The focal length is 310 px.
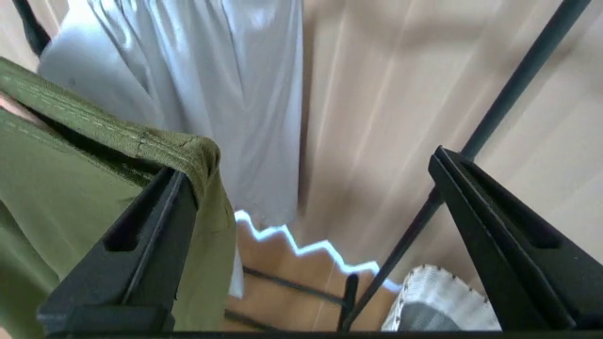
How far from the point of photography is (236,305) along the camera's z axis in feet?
3.292

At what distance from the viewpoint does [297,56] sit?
1.888 feet

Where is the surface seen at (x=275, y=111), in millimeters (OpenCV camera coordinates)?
(-51, -131, 678)

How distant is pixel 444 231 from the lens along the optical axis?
0.860m

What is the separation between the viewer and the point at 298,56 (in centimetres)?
57.4

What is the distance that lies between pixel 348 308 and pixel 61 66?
0.974 metres

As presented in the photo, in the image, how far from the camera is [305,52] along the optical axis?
56.5 cm

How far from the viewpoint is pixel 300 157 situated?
79.5 cm

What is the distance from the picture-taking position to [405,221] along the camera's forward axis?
89.1 cm

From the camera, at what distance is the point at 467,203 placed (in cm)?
11.7

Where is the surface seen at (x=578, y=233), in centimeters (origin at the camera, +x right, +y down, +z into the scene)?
(69.8, 15.6, 75.0)

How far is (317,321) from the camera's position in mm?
997

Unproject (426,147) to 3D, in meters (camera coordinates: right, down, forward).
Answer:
(0.282, -0.051, 0.672)
